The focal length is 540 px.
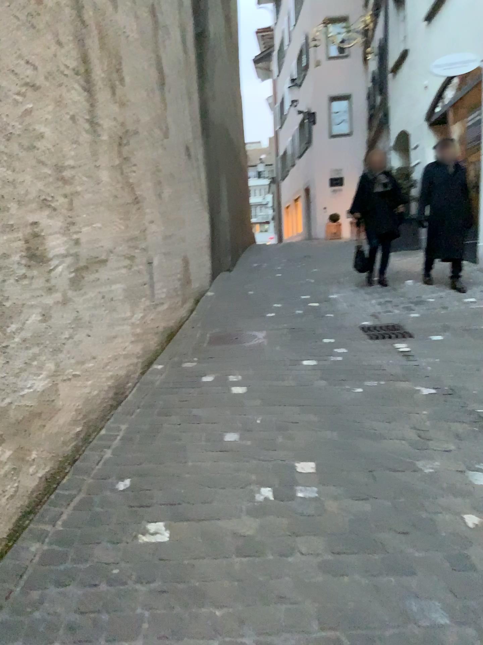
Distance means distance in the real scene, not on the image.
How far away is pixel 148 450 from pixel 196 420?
1.36ft

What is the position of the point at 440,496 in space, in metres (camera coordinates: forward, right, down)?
(2.16, 0.80, 0.73)

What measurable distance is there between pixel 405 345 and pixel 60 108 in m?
2.98

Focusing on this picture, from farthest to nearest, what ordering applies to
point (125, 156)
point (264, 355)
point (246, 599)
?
1. point (264, 355)
2. point (125, 156)
3. point (246, 599)

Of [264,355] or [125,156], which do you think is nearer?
[125,156]

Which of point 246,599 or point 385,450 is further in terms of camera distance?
point 385,450

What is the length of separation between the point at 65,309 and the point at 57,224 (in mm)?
394

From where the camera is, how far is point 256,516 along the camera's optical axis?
2.04 meters

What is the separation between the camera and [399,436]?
269 centimetres

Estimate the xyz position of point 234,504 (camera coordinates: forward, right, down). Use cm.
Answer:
(213, -3, 75)

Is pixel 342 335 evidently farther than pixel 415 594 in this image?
Yes

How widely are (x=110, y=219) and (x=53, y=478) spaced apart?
1584mm

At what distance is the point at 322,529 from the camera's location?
196cm

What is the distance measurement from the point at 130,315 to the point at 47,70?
5.23ft

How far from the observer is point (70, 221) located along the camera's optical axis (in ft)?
8.55

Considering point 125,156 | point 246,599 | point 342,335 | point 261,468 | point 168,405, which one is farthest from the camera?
point 342,335

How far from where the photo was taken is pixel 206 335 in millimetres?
4797

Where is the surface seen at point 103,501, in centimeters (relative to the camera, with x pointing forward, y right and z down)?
(216, -55, 75)

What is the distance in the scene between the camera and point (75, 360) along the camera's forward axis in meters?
2.59

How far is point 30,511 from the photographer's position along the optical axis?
81.5 inches

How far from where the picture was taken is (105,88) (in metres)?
3.30

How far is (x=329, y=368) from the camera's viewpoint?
3760mm

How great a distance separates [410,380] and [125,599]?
7.76ft
